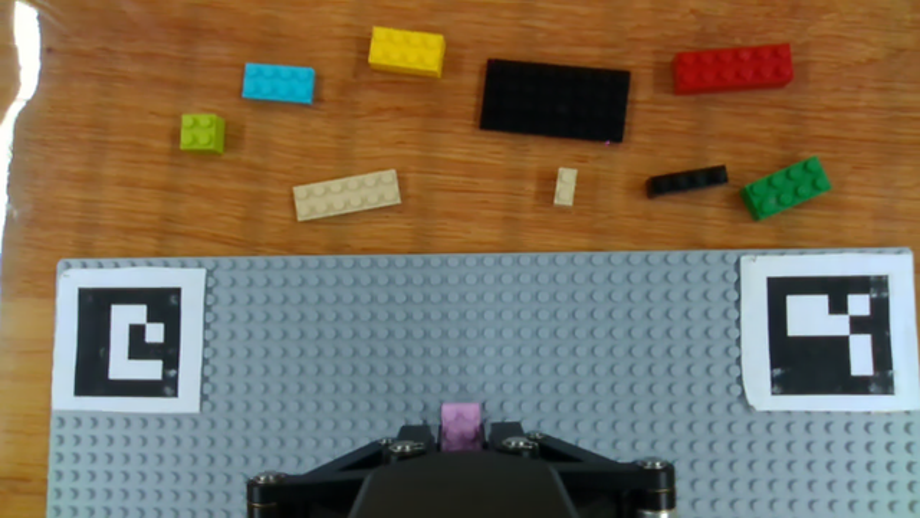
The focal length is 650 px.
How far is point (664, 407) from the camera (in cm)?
27.8
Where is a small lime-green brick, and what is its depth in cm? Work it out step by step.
Position in the image: (203, 127)
Edge pixels: (181, 131), (222, 134)
Span in pixels = √((222 - 181)² + (134 - 131)²) = 41 px
Physical span ≈ 1.9 cm
Depth = focal length × physical span / span in pixels = 650 × 1.9 / 41 = 30.1 cm
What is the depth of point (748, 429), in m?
0.275
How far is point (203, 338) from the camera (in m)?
0.299
